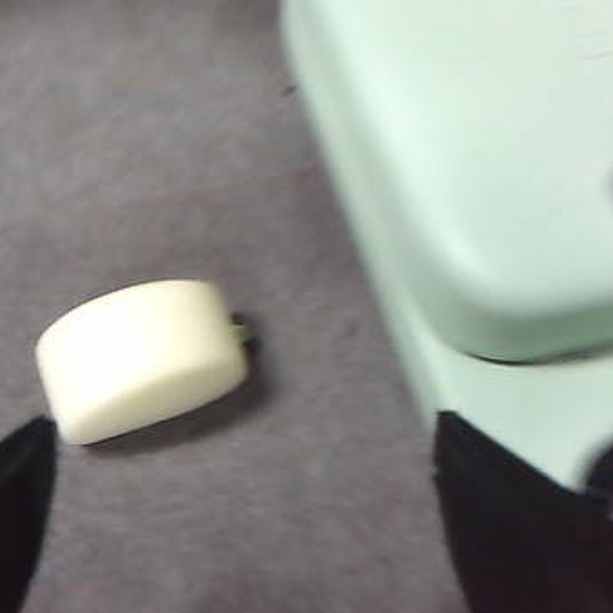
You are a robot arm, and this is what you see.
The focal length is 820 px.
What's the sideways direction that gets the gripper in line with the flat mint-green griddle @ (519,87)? right
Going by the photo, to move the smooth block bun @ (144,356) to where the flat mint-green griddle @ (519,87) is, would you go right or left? right
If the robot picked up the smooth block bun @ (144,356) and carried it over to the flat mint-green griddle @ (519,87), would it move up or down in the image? up
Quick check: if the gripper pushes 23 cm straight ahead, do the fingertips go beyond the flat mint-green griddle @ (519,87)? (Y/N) Y
